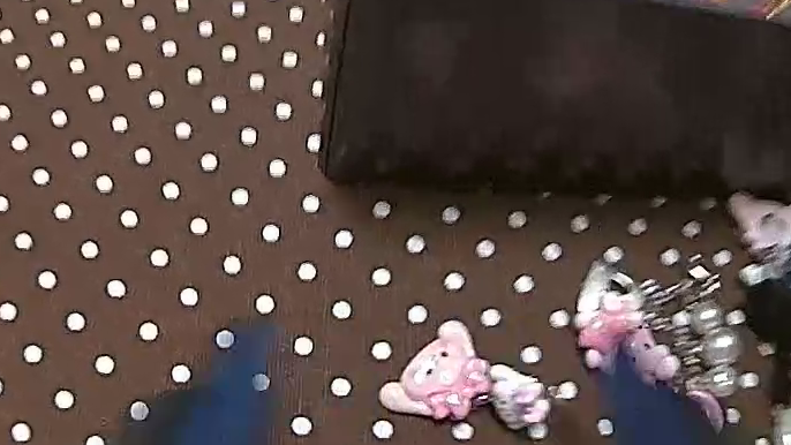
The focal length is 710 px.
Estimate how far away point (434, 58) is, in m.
0.135
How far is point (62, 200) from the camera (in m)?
0.149
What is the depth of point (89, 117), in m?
0.163
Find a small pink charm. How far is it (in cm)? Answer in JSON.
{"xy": [442, 382], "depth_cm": 14.1}
